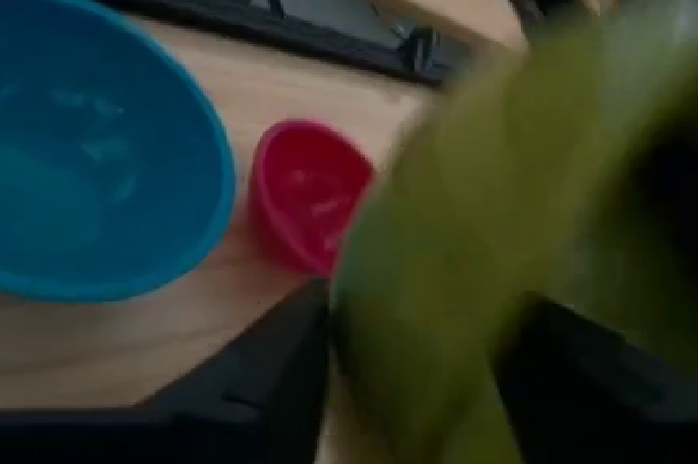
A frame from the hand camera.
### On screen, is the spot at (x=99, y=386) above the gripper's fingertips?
No.

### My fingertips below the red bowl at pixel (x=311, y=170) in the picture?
Yes.

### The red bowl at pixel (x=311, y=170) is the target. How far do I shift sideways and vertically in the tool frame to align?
The in-plane displacement from the gripper axis to the red bowl at pixel (x=311, y=170) amounts to 0.050 m left and 0.043 m down.

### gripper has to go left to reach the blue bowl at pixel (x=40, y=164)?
yes

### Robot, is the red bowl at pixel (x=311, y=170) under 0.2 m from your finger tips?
no

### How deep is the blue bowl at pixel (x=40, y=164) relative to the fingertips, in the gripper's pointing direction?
Along the gripper's pointing direction, the blue bowl at pixel (x=40, y=164) lies ahead of the fingertips by 0.156 m.

